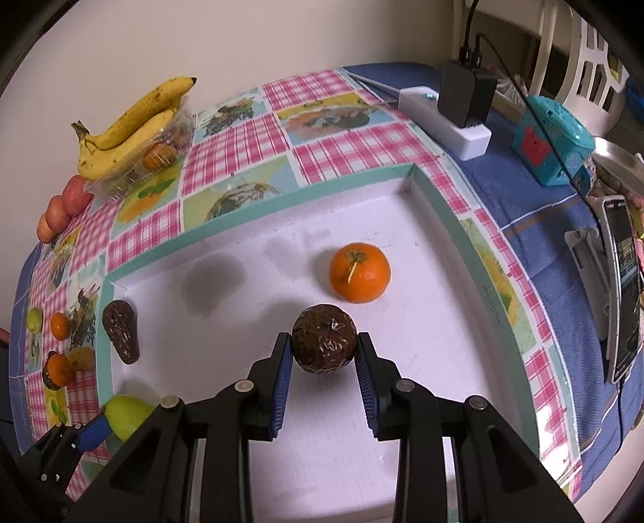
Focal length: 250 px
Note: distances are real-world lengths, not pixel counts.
spatial distance the point at <261, 483> to the point at <202, 374> ... 8.8 centimeters
the point at <283, 75>/the point at <480, 161> closer to camera ... The point at <480, 161>
the point at <120, 252> range from camera ... 21.5 centimeters
